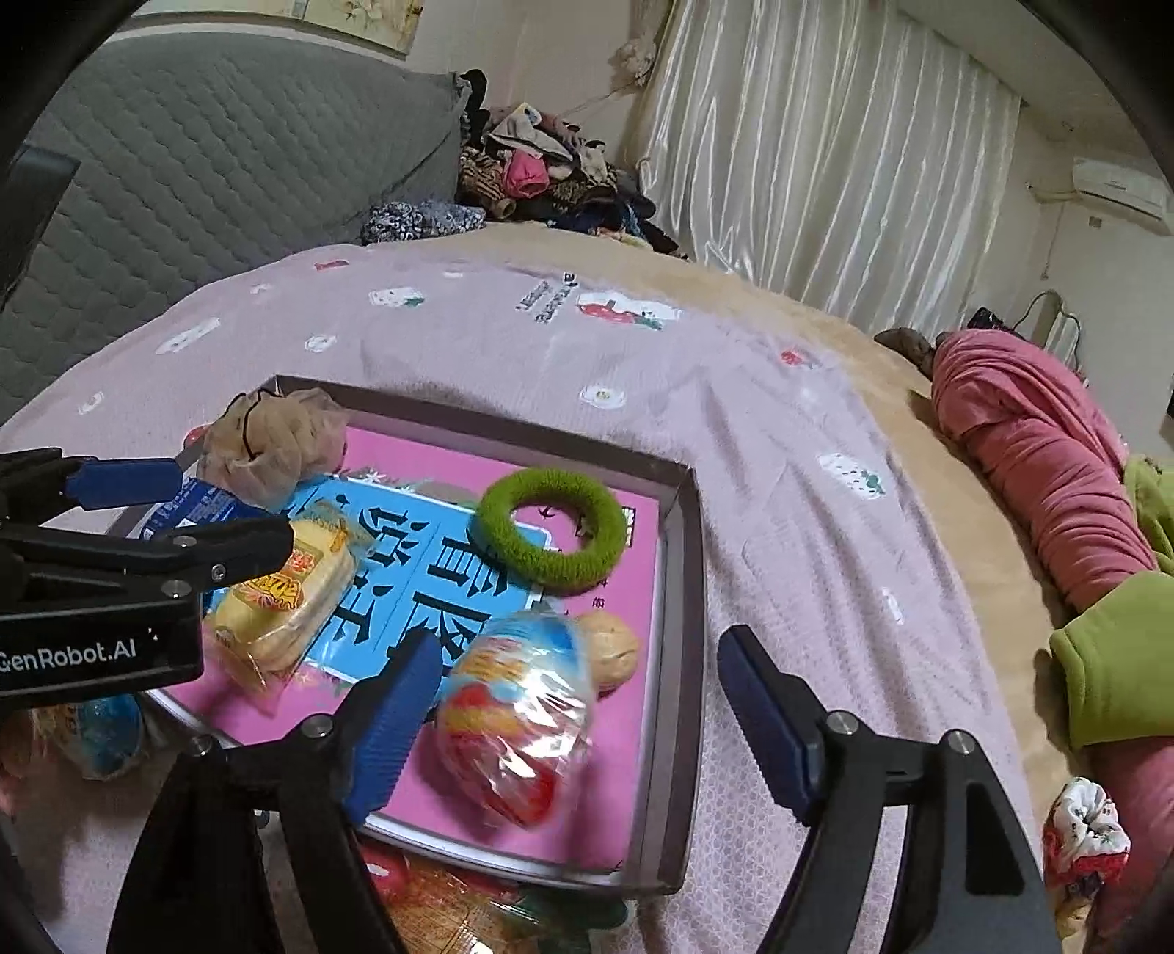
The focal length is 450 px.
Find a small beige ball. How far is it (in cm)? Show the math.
Position in the image: (613, 647)
Edge pixels: (600, 610), (622, 682)
Size in the image = sqrt((622 - 600)^2 + (682 - 610)^2) = 75 px
Physical size: about 3.1 cm
Depth = focal length * physical size / size in the image = 450 * 3.1 / 75 = 18.6 cm
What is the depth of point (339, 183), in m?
0.728
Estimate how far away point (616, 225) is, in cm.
152.1
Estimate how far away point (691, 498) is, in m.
0.254
